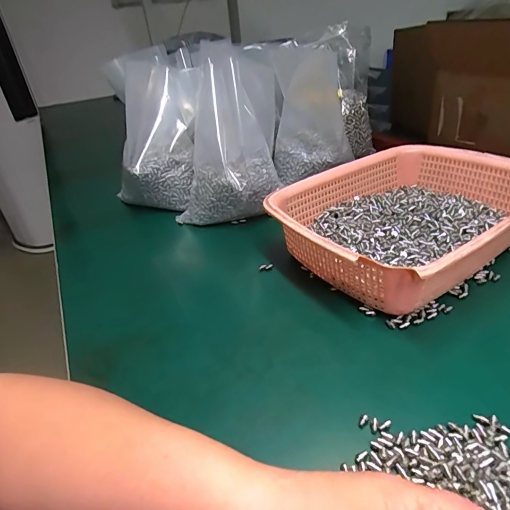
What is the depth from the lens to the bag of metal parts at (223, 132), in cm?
51.0
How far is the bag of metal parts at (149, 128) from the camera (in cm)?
57.5
